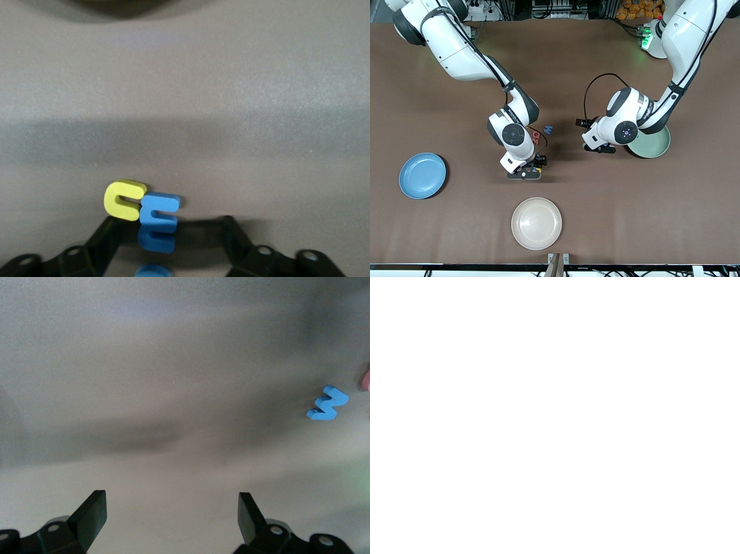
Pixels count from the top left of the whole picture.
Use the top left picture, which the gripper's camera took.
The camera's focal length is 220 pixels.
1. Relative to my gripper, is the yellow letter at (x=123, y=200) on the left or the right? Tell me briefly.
In this image, the yellow letter at (x=123, y=200) sits on the gripper's left.
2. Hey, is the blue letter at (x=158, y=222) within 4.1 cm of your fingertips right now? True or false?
True.
